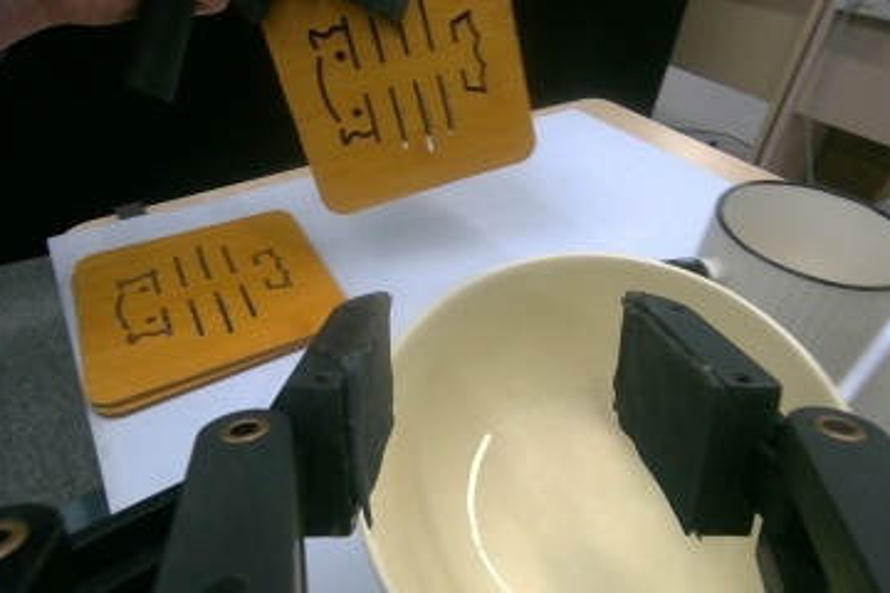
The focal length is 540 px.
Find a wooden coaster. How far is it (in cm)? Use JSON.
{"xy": [409, 102], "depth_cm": 31.7}
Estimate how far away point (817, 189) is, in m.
0.269
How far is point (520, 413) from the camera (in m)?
0.193
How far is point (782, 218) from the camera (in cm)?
27.6
